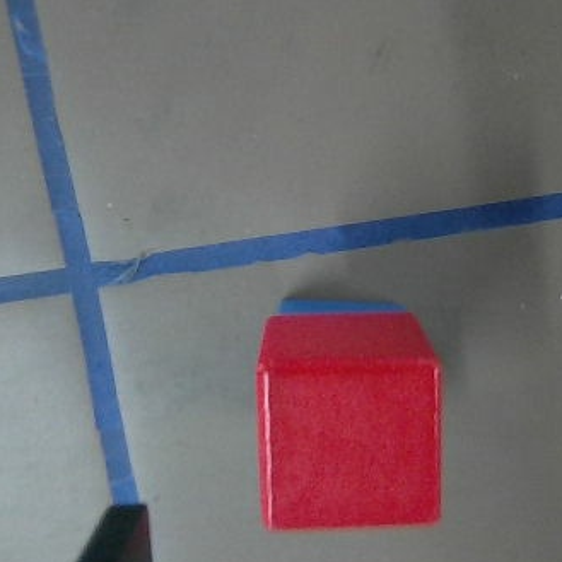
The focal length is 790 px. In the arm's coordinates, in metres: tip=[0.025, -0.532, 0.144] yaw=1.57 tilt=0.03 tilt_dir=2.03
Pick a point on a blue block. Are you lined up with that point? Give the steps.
Blue block: at (342, 308)
Spot straight below the gripper: (369, 431)
Gap right in the picture ≈ -0.003 m
Gap up in the picture ≈ 0.015 m
Picture right, in the arm's axes = (cos(yaw), sin(yaw)) = (cos(1.57), sin(1.57)) = (0.001, 1.000)
Picture up, in the arm's axes = (-sin(yaw), cos(yaw)) = (-1.000, 0.001)
Move = gap right × picture right + gap up × picture up = -0.003 × (0.001, 1.000) + 0.015 × (-1.000, 0.001) = (-0.015, -0.003) m
Goal = tip + move = (0.025, -0.532) + (-0.015, -0.003) = (0.010, -0.535) m
Length of the move = √((-0.015)² + (-0.003)²) = 0.015 m
Lined up (within 0.02 m)? 0.015 < 0.02, so yes
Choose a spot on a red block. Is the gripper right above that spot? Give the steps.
Red block: at (349, 417)
Spot straight below the gripper: (369, 431)
Gap right in the picture ≈ -0.005 m
Gap up in the picture ≈ 0.004 m
Picture right, in the arm's axes = (cos(yaw), sin(yaw)) = (cos(1.57), sin(1.57)) = (0.001, 1.000)
Picture up, in the arm's axes = (-sin(yaw), cos(yaw)) = (-1.000, 0.001)
Move = gap right × picture right + gap up × picture up = -0.005 × (0.001, 1.000) + 0.004 × (-1.000, 0.001) = (-0.004, -0.005) m
Goal = tip + move = (0.025, -0.532) + (-0.004, -0.005) = (0.021, -0.537) m
Length of the move = √((-0.004)² + (-0.005)²) = 0.006 m
Lined up (within 0.02 m)? 0.006 < 0.02, so yes
